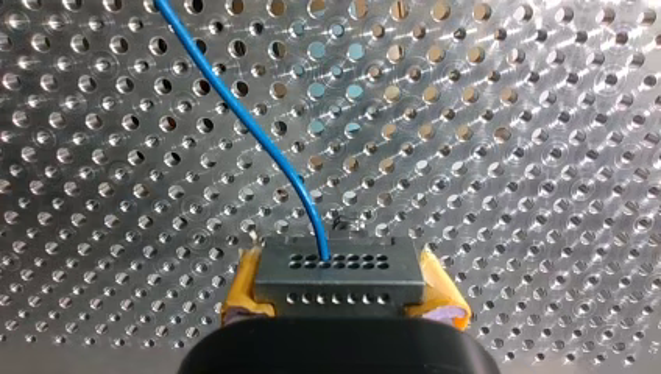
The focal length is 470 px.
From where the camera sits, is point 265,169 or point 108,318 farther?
point 108,318

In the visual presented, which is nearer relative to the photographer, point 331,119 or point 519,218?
point 331,119

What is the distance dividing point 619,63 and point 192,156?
229 mm

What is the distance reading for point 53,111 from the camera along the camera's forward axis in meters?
0.254

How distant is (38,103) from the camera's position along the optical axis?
0.830 feet

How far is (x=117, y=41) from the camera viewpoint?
0.240m

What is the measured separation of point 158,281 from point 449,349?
10.04 inches

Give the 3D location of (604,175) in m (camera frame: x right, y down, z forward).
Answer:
(0.152, -0.014, 0.264)

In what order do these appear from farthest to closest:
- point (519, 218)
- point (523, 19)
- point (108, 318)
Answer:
1. point (108, 318)
2. point (519, 218)
3. point (523, 19)

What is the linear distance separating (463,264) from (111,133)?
0.217 metres

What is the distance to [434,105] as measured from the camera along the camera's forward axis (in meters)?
0.248

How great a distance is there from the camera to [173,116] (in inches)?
9.98

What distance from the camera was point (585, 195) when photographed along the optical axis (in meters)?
0.267

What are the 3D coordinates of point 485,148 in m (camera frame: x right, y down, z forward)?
(0.084, -0.028, 0.257)

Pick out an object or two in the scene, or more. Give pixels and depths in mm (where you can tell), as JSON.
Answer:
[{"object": "dark grey connector", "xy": [340, 273], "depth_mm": 115}, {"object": "blue cable", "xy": [248, 117]}]

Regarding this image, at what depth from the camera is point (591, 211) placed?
272 millimetres

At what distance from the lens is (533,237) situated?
27.8 centimetres
